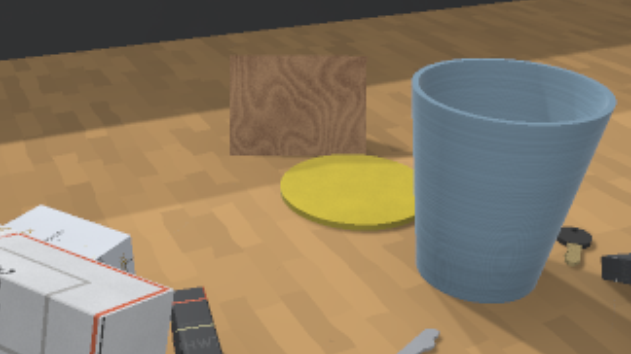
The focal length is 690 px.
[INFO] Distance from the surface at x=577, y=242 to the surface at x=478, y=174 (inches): 4.7 inches
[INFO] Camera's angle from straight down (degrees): 63 degrees
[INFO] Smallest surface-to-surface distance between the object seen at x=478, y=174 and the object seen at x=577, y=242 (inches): 0.7 inches
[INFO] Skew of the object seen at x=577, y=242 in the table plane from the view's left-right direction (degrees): 79 degrees
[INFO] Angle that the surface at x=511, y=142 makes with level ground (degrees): 82 degrees
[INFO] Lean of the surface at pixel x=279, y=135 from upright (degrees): 29 degrees
